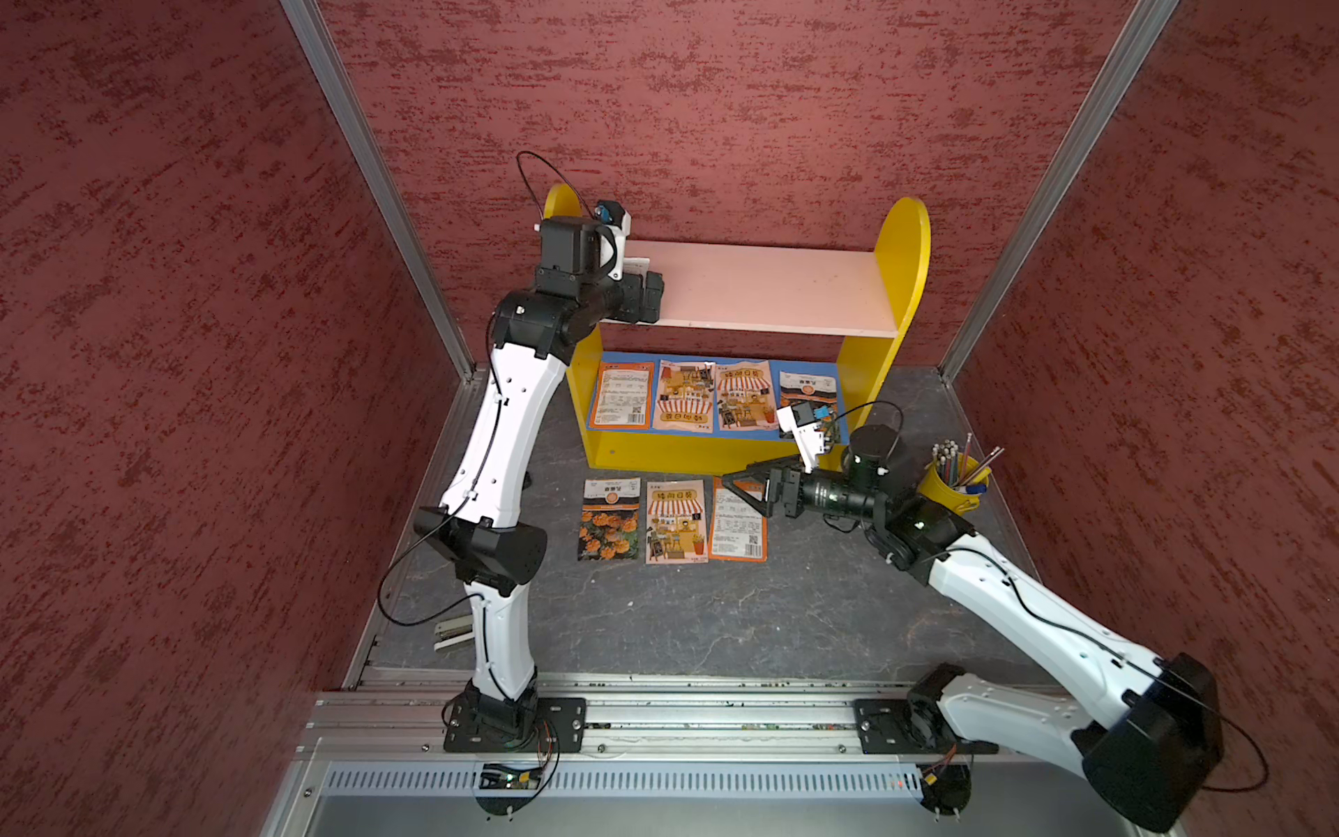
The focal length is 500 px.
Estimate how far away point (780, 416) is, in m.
0.662
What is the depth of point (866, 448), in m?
0.569
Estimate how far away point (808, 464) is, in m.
0.641
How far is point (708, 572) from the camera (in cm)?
91.5
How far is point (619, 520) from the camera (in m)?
0.973
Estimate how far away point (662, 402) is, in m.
0.973
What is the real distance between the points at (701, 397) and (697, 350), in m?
0.281
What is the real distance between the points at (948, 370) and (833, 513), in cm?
80.4
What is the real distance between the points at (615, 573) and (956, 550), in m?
0.584
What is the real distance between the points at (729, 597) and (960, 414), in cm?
75.0
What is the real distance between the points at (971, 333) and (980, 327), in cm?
2.1
